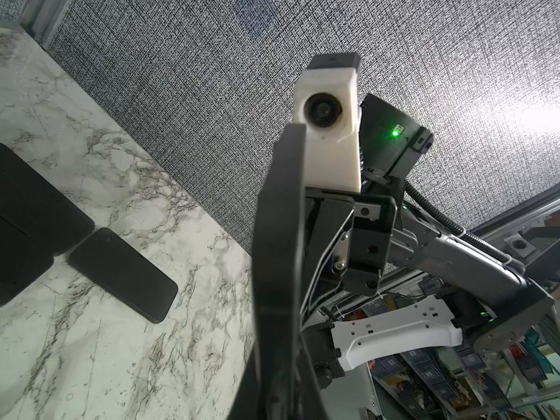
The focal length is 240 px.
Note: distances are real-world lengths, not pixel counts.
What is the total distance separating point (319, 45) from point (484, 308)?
51.2cm

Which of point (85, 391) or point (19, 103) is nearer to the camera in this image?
point (85, 391)

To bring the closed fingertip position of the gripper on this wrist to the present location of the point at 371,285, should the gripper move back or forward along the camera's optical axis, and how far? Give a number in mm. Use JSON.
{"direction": "forward", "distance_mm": 86}

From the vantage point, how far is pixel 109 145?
17.40 inches

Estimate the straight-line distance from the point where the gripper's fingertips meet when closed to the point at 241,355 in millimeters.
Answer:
398

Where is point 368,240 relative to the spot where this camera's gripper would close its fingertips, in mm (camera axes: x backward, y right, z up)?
(-82, 68, 32)

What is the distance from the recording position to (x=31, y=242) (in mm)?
259

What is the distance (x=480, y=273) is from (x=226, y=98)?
21.22 inches

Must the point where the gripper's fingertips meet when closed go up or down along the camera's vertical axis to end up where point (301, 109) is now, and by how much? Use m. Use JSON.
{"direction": "up", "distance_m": 0.108}

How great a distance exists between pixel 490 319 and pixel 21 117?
28.39 inches

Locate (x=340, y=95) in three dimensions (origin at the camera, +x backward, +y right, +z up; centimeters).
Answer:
(-12.9, 3.2, 5.7)

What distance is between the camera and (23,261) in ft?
0.80

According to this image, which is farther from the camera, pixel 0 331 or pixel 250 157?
pixel 250 157

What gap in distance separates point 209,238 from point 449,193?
2.047 feet

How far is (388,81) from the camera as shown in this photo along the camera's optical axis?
0.52 metres

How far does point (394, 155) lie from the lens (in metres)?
0.22

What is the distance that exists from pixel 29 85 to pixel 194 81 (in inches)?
10.82

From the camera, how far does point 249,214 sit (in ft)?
2.21

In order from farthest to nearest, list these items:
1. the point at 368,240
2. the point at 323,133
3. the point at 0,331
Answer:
the point at 0,331
the point at 368,240
the point at 323,133

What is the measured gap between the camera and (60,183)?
1.082ft

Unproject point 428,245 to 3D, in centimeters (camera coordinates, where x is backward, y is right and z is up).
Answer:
(-27.3, 16.8, -3.8)

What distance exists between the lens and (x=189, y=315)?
38.5 centimetres

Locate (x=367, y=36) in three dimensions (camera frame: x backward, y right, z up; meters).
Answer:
(-0.485, 0.174, 0.324)

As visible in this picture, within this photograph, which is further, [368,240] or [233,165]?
[233,165]

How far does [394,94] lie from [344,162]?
478mm

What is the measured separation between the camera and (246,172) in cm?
61.7

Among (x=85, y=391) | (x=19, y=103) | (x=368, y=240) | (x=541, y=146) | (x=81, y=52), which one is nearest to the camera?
(x=368, y=240)
